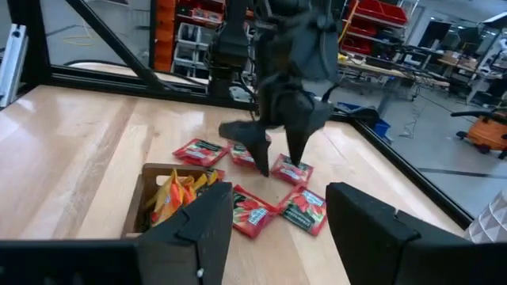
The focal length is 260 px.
What left-right shift would put the TCP in line with the sachets @ [285, 207]?
A: left by 3 cm
B: right by 3 cm
B

How far must I push the gripper forward so the fingertips line up with the sachets @ [285, 207]?
A: 21 cm
B: 14 cm
A

The sachets @ [285, 207]: how far above or below the gripper axis, as the wrist camera sees it?
A: down by 15 cm
B: up by 15 cm
A

